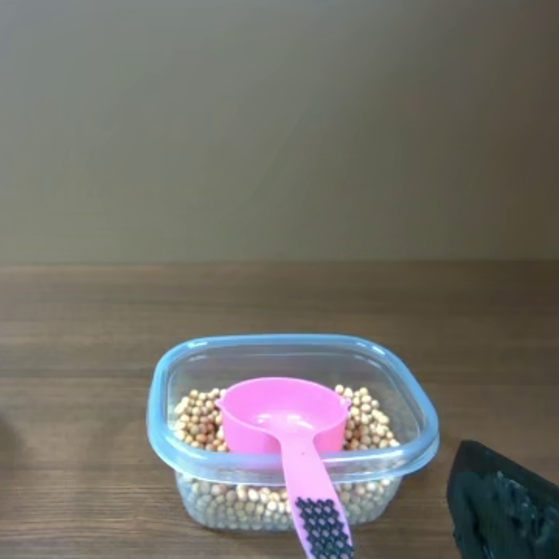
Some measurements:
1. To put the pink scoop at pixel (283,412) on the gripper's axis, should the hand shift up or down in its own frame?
down
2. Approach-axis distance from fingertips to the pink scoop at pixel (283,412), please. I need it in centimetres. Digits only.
18.4
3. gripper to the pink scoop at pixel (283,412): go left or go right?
right
